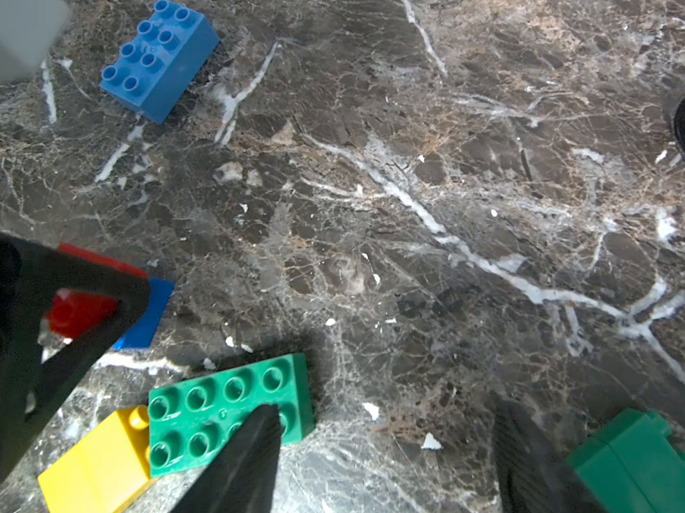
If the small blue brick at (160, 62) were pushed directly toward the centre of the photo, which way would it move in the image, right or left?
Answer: right
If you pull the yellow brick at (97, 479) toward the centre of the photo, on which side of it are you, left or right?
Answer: right
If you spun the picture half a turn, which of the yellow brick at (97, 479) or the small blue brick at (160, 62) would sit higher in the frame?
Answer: the yellow brick
